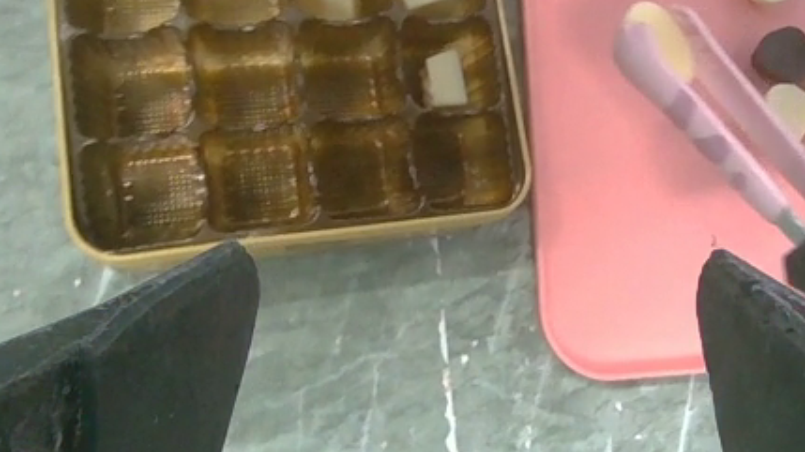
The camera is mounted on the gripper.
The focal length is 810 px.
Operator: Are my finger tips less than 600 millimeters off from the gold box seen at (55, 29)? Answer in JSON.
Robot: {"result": true}
